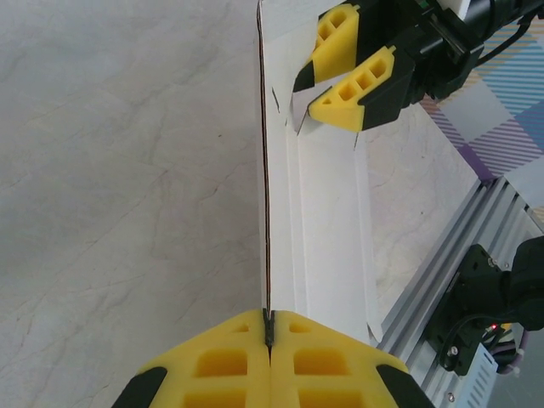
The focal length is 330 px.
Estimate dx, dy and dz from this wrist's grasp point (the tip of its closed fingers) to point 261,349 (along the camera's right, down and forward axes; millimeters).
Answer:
(-2, -5, -23)

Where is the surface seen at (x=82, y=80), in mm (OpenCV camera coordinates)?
(-188, -127, 337)

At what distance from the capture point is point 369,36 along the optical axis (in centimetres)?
24.1

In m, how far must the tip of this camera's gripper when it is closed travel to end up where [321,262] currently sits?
0.196

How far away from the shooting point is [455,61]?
0.205 m

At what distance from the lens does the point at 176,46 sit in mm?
407

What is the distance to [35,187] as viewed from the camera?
28.1 cm

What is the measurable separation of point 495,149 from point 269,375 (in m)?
0.727

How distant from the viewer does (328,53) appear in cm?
23.3

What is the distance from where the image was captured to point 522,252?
38.6 cm

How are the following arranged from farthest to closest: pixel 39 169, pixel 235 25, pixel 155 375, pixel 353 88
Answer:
pixel 235 25 → pixel 39 169 → pixel 353 88 → pixel 155 375

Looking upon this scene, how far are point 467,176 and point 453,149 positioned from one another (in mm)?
55

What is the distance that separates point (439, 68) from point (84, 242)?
0.990 ft

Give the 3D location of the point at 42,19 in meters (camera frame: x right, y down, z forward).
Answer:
(-0.233, -0.192, 0.342)

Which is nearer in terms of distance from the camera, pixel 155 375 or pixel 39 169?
pixel 155 375

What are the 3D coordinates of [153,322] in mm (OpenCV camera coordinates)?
(-97, 100, 282)

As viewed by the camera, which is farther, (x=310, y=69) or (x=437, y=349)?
(x=437, y=349)

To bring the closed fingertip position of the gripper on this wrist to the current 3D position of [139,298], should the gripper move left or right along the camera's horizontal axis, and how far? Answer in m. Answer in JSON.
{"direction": "left", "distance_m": 0.110}

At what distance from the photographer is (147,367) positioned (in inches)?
2.52

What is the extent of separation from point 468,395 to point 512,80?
0.499 meters

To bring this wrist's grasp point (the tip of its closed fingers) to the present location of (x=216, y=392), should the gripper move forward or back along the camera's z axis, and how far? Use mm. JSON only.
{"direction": "back", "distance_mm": 34}

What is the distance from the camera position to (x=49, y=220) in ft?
0.908

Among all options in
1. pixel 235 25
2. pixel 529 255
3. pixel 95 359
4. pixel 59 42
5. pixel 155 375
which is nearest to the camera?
pixel 155 375

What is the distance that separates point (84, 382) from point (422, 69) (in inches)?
12.91

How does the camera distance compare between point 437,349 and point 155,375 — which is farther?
point 437,349

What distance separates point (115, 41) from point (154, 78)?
60 millimetres

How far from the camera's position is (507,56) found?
547mm
